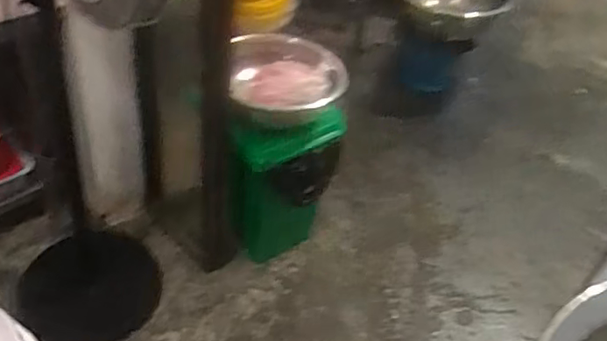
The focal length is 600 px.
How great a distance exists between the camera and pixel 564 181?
2092 millimetres

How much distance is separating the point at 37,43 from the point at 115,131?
35.5cm

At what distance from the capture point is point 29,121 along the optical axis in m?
1.460

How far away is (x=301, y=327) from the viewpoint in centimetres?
158.9

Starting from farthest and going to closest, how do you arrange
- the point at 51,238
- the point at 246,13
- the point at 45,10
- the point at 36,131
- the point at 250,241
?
the point at 246,13
the point at 250,241
the point at 51,238
the point at 36,131
the point at 45,10

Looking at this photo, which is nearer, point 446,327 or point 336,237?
point 446,327

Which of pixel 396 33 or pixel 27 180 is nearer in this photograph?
pixel 27 180

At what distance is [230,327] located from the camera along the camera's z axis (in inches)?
61.81

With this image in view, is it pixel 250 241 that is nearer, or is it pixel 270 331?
pixel 270 331

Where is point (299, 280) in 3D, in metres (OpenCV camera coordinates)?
(-0.011, 0.306, 1.690)

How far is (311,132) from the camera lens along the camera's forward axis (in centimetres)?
144.5

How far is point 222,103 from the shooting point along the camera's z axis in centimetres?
155.8

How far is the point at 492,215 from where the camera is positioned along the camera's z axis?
1.983 meters

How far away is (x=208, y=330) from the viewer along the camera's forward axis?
61.20 inches

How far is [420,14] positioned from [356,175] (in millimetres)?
718

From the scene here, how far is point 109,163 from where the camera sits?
1635 millimetres

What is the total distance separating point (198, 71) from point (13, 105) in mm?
496

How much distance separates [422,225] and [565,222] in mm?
442

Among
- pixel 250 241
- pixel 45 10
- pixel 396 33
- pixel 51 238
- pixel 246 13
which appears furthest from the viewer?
pixel 396 33

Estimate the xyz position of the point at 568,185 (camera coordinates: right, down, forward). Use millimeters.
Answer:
(887, 49, 2072)

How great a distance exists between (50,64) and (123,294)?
0.689 m

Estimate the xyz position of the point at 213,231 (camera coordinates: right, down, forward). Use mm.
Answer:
(-280, 190, 1851)

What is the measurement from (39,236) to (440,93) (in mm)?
1614
